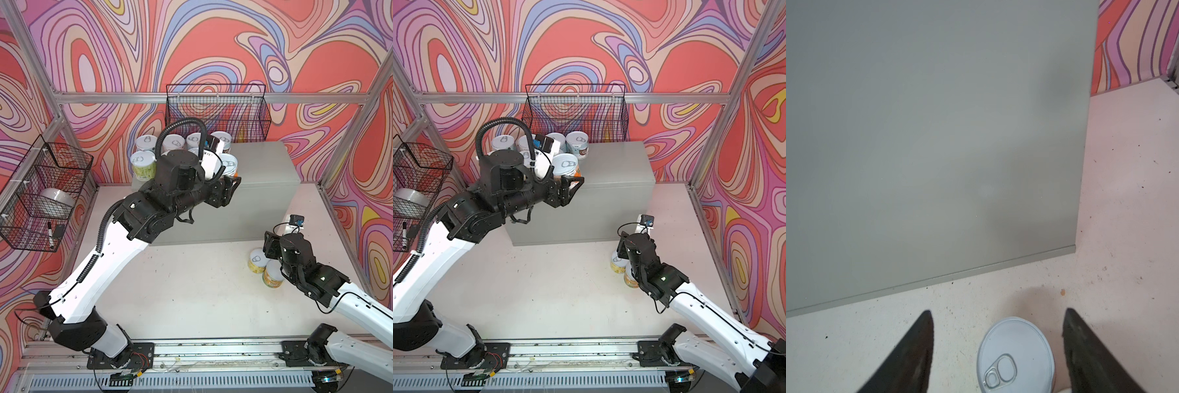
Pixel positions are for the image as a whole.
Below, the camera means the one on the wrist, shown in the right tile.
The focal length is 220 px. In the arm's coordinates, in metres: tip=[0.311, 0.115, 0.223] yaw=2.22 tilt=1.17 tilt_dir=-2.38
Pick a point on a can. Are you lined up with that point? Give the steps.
Can: at (1016, 354)
Going straight down, the gripper lands at: (1033, 357)
Offset right in the picture ≈ -0.015 m
Offset up in the picture ≈ 0.003 m
Picture right, in the arm's axes = (cos(yaw), sin(yaw)) = (cos(2.22), sin(2.22)) = (-0.605, 0.797)
Picture up, in the arm's axes = (-sin(yaw), cos(yaw)) = (-0.797, -0.605)
Move = offset right · picture right + offset up · picture up = -0.015 · (-0.605, 0.797) + 0.003 · (-0.797, -0.605) = (0.007, -0.014) m
Target = tip + move = (0.311, 0.115) + (0.007, -0.014) = (0.318, 0.101) m
Distance to move = √(0.007² + (-0.014)²) = 0.016 m
Lined up (within 0.02 m)? 0.016 < 0.02, so yes
